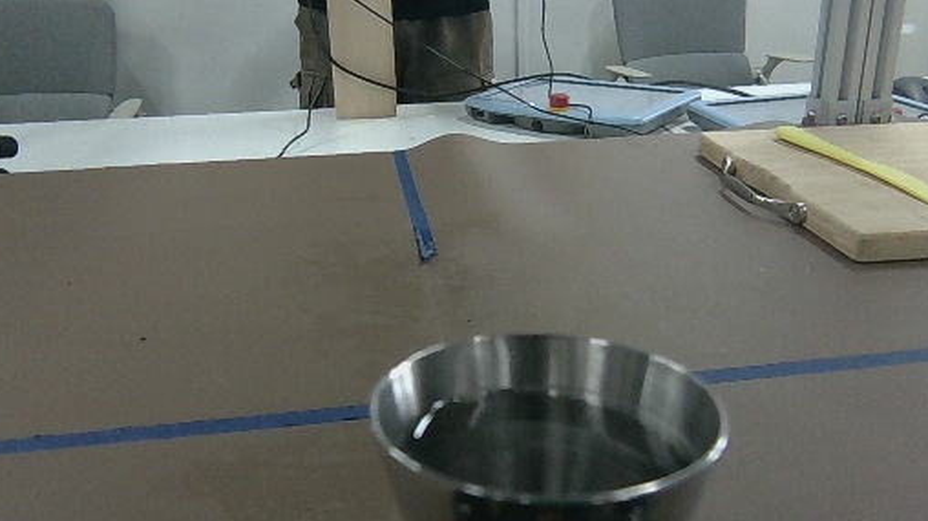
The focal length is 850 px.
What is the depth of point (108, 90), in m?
2.173
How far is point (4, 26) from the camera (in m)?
2.090
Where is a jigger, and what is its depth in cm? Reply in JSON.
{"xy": [550, 459], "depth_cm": 20.9}
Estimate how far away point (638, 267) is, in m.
0.472
